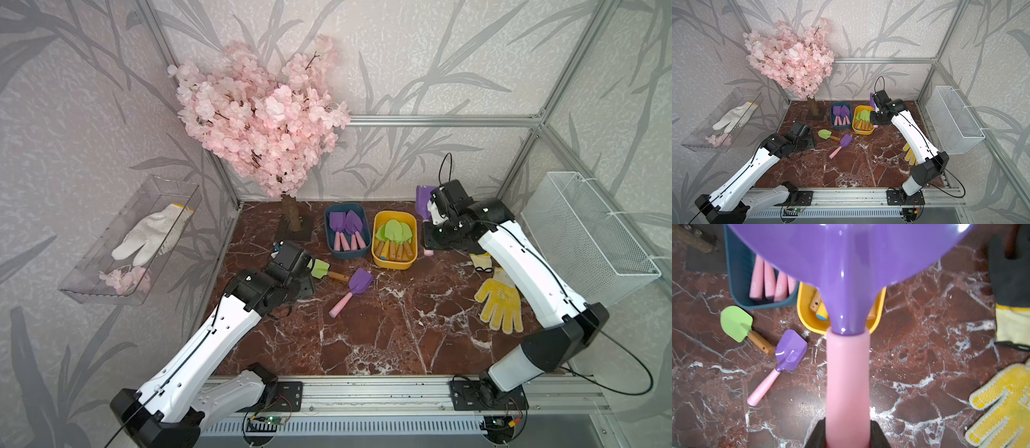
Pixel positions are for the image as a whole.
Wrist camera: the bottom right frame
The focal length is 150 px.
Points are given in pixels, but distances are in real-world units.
Let me check the distance from pixel <805, 310> to pixel <743, 257>.
Answer:
approximately 211 mm
Let me check the distance from pixel <719, 400> to pixel <902, 373>.
Answer:
approximately 492 mm
Let me check the distance from pixel <737, 435> to pixel <792, 357>.
Answer:
approximately 267 mm
please estimate depth for pixel <743, 257>
Answer:
approximately 357 mm
What distance is pixel <737, 435> from the camera at?
Answer:
approximately 395 mm
Check if pixel <792, 357> is closer to camera than pixel <805, 310>.
Answer:
no
Say the depth of pixel <962, 336>.
Answer:
approximately 315 mm
Quick one: depth of pixel <719, 400>?
Answer:
approximately 404 mm
